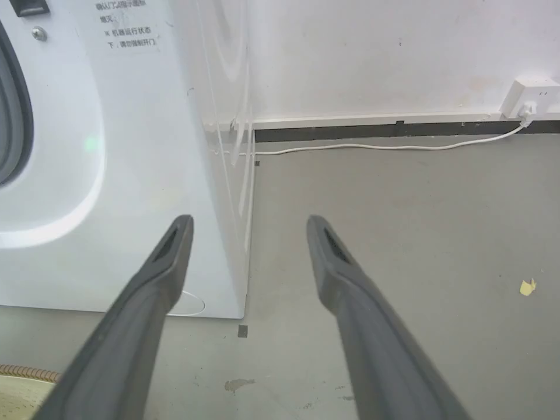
pixel x=526, y=46 or pixel x=460, y=389 nearer camera ... pixel x=460, y=389
pixel x=543, y=219 vs pixel x=552, y=396 closest ... pixel x=552, y=396
pixel x=177, y=326 distance from lens ... 19 inches
pixel x=303, y=345 depth ... 19 inches
pixel x=272, y=286 camera range ... 21 inches
true distance pixel x=543, y=219 to pixel x=552, y=396 ... 14 inches
